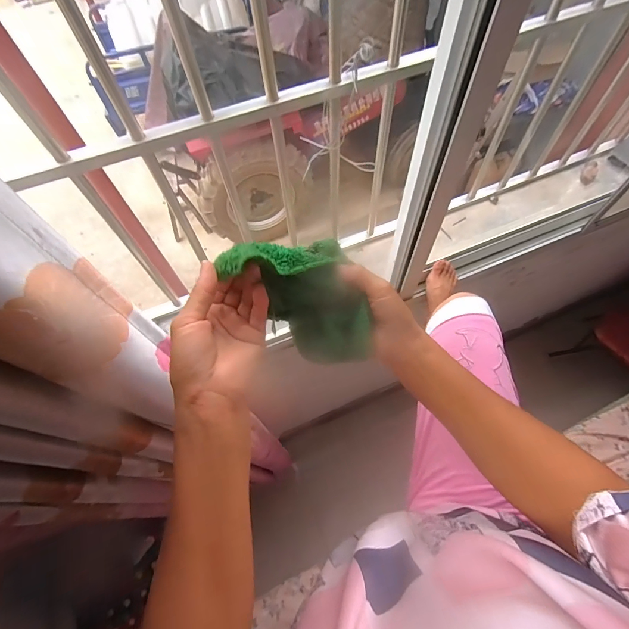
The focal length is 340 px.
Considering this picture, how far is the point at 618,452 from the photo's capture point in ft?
4.21

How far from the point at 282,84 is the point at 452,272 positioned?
7.196ft

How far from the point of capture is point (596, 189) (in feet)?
3.70

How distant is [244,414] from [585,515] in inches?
10.55

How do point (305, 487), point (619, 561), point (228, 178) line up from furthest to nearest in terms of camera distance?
1. point (305, 487)
2. point (228, 178)
3. point (619, 561)

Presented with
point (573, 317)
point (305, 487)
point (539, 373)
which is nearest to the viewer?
point (305, 487)

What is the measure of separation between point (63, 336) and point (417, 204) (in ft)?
1.88

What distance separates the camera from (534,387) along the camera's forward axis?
2.12m

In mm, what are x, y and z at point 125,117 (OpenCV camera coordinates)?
(-293, -307, 535)

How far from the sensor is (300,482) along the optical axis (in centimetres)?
164.0

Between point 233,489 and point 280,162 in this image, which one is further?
point 280,162

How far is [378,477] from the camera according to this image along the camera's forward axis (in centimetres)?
173.5

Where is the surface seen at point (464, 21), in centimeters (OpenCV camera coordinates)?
(17.2, -33.5, 39.5)

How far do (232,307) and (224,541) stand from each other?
0.593ft

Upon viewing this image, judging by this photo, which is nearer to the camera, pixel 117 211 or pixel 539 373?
pixel 117 211

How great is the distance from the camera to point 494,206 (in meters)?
1.14

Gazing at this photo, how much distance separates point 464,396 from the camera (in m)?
0.32

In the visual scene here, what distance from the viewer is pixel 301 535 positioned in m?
1.53

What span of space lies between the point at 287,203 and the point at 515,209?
0.81m

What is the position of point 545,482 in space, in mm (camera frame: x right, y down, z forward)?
(190, 139, 285)

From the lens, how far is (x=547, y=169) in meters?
1.18

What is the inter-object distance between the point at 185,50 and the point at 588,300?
206.8cm

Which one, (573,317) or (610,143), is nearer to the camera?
(610,143)
